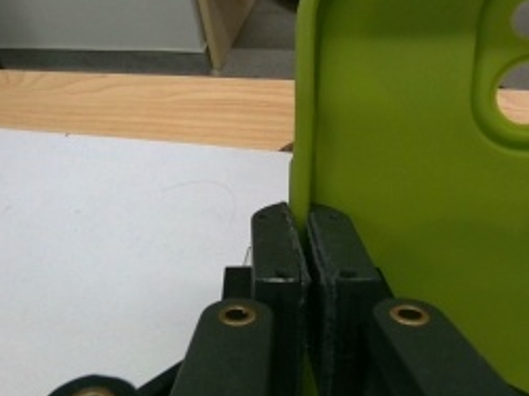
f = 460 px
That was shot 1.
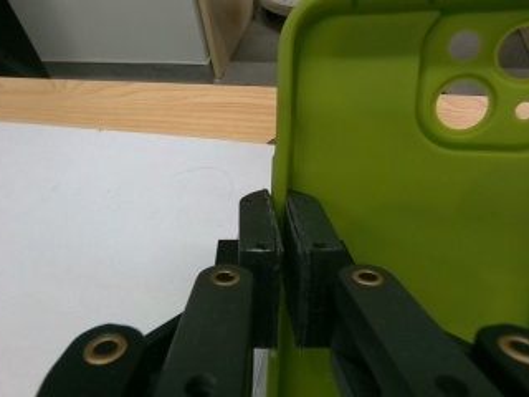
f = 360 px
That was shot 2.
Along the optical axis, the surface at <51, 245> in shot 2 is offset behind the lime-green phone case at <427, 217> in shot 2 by 10.1 centimetres.
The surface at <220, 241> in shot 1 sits 20.7 centimetres from the camera.
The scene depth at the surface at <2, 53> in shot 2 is 120.5 centimetres.
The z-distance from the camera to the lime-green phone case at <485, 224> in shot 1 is 10.1 centimetres.
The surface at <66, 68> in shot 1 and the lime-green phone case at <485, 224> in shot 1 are 168.2 centimetres apart.
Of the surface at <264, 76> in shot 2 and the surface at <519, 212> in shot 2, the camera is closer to the surface at <519, 212> in shot 2.
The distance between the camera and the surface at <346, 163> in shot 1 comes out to 9.8 centimetres.
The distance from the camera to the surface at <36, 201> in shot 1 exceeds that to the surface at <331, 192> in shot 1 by 13.8 centimetres.
